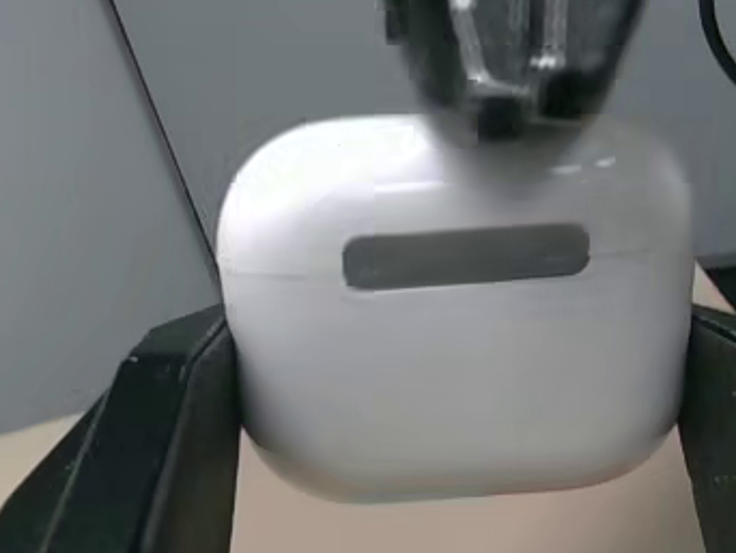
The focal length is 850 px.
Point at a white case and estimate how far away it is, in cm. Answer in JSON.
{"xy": [401, 384], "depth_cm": 8.9}
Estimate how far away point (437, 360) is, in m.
0.09
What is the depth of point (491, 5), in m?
0.07
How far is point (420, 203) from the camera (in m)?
0.08
